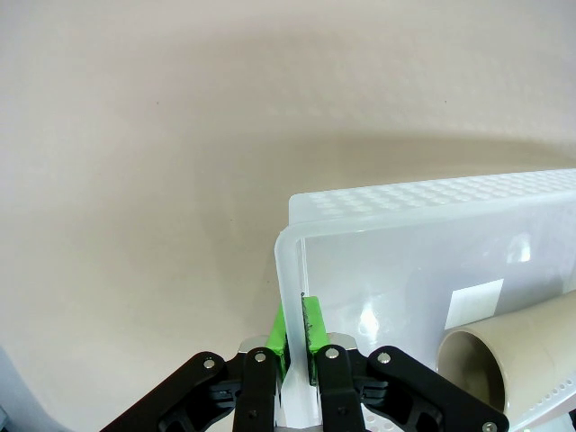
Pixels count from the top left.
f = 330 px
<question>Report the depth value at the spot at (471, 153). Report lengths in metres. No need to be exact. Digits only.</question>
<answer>0.19</answer>
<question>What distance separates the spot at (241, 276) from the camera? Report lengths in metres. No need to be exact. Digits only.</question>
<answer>0.23</answer>
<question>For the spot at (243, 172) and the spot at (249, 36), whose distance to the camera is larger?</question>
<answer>spot at (243, 172)</answer>
